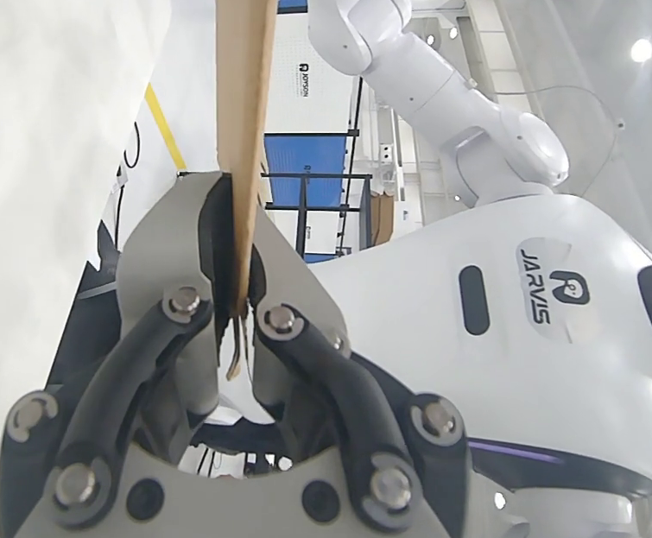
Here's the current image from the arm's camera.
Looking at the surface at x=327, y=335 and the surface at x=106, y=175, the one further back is the surface at x=106, y=175.
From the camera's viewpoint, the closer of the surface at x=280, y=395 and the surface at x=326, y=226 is the surface at x=280, y=395.
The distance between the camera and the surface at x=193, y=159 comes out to 2.457 m.
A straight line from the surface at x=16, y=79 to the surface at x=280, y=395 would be 0.341 m long.
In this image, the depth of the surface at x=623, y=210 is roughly 4.235 m.
